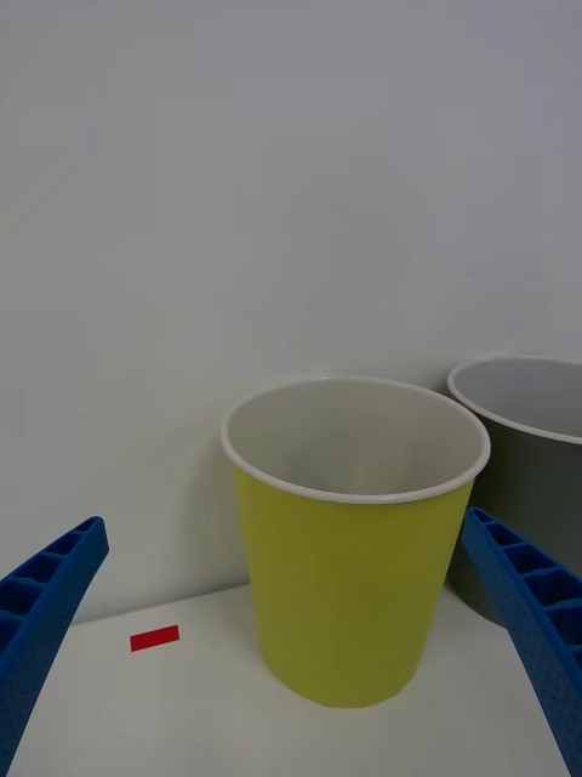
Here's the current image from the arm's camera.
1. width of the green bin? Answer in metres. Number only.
0.168
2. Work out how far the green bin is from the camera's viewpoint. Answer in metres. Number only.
0.302
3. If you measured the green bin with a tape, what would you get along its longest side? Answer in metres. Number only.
0.282
